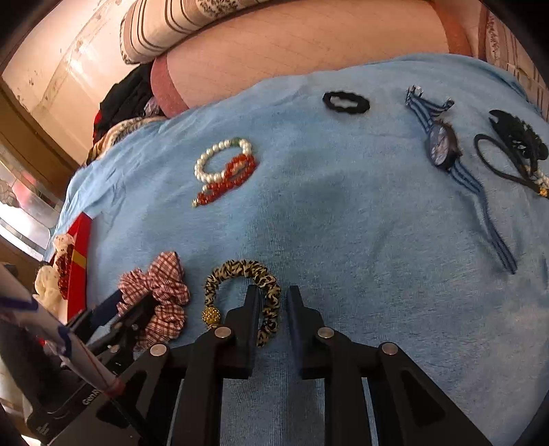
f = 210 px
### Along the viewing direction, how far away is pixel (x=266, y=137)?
About 207mm

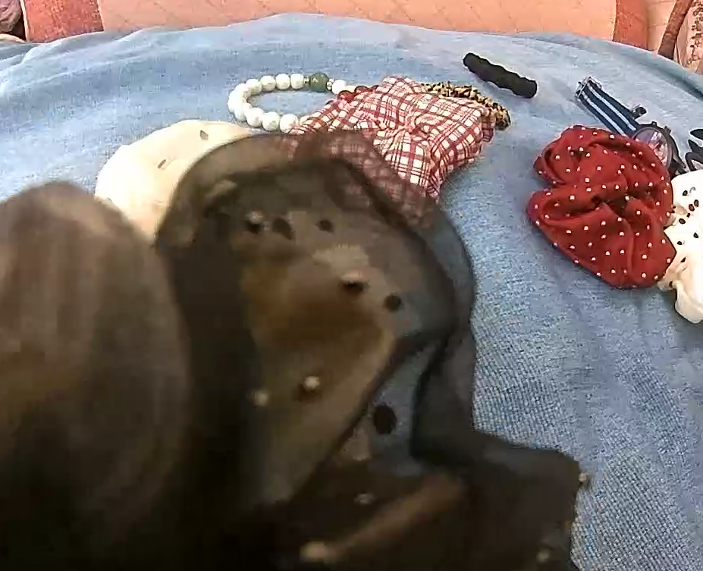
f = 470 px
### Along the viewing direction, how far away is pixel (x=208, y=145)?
About 144mm

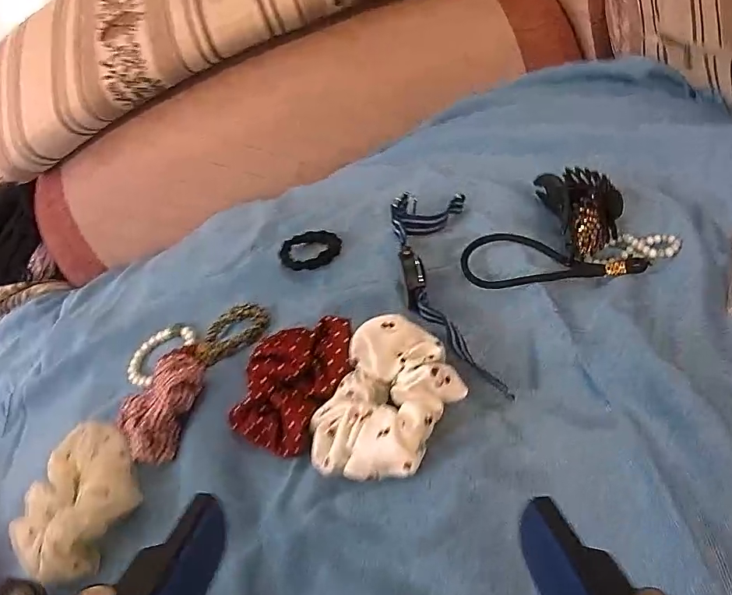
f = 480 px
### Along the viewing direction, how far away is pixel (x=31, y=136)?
About 480mm

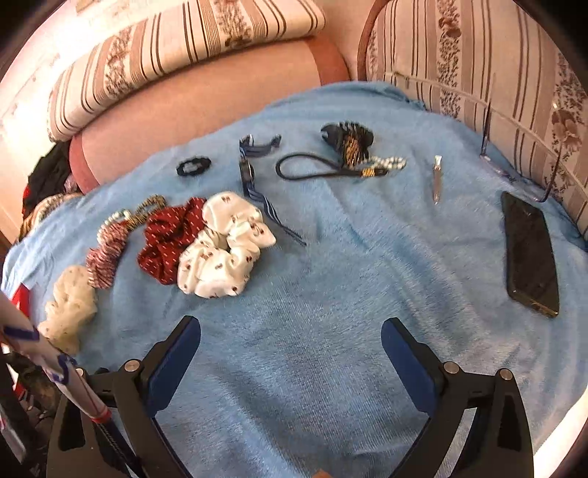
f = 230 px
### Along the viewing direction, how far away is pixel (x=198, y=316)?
About 165mm

